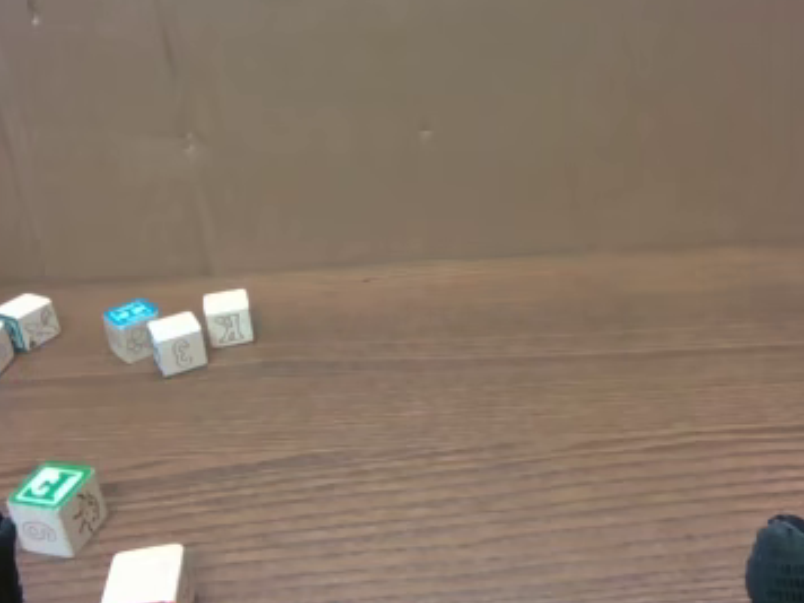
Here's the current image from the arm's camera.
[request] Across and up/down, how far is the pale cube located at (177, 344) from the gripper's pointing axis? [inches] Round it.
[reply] Left 6 inches, then down 7 inches.
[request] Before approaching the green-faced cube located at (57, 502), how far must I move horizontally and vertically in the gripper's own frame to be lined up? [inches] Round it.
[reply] Left 6 inches, then down 6 inches.
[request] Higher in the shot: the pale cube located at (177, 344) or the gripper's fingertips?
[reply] The pale cube located at (177, 344).
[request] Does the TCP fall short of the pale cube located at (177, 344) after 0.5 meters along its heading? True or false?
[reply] False.
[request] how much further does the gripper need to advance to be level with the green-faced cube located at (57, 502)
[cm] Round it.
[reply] 19 centimeters.
